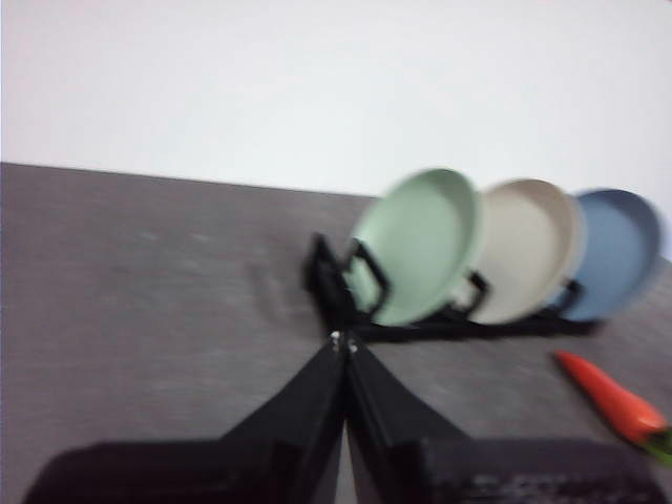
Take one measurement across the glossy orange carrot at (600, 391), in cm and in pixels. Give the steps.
Physical span ≈ 13.6 cm
Opposite edges: (555, 354), (653, 433)
Apparent span = √((653 - 555)² + (433 - 354)²) = 126 px
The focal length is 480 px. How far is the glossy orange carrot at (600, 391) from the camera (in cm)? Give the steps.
Distance = focal length × physical span / apparent span = 480 × 13.6 / 126 = 51.8 cm
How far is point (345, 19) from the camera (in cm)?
74.3
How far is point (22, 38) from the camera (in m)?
0.621
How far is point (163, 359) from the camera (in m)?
0.447
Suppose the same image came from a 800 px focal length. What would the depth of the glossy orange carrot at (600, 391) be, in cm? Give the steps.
Distance = focal length × physical span / apparent span = 800 × 13.6 / 126 = 86.3 cm
